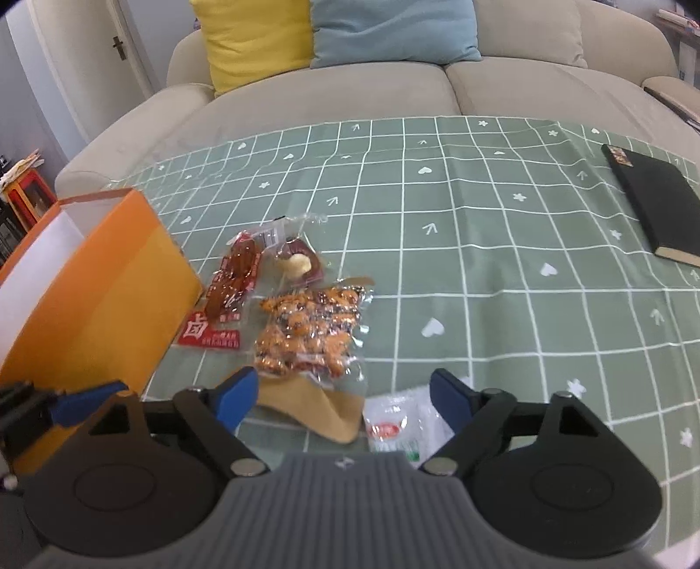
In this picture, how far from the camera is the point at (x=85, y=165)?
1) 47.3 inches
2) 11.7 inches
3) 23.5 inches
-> 3)
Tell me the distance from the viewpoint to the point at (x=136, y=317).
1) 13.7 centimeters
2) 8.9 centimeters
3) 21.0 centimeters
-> 3)
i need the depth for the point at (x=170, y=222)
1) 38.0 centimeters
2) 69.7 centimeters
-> 1)
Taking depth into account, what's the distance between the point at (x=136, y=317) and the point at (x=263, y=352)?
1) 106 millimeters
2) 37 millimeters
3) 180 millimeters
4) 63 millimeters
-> 1)
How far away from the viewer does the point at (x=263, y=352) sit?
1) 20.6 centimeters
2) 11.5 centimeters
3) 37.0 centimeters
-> 1)
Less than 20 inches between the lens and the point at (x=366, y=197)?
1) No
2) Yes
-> 2)
